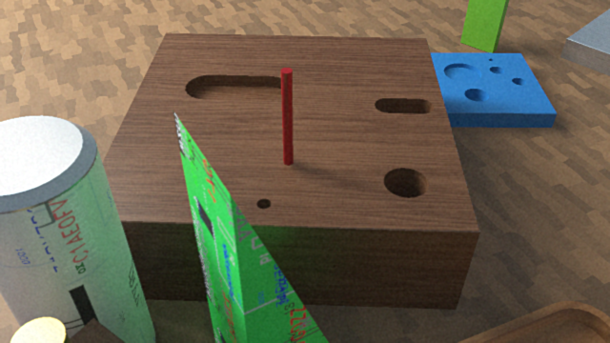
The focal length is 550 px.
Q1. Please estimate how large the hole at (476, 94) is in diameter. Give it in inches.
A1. 0.8

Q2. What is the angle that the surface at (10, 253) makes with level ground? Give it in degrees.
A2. 90

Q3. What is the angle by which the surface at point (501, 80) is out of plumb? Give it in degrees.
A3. 90

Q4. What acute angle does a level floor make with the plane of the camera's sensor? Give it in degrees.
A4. 49

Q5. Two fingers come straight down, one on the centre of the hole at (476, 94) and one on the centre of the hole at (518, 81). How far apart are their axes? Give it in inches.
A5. 1.8

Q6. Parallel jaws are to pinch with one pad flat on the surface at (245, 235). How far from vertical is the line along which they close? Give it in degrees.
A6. 90

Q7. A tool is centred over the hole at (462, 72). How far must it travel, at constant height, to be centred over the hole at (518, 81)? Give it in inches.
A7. 1.8

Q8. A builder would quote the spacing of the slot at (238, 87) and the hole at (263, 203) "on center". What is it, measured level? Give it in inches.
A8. 4.4

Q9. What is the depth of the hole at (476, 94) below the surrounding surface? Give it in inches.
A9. 0.4

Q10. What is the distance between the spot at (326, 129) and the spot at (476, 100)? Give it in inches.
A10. 7.3

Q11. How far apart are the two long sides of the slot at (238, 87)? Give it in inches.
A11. 1.2

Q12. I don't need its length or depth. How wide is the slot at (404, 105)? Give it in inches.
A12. 0.7

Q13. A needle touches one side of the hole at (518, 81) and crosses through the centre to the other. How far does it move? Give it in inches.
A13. 0.5

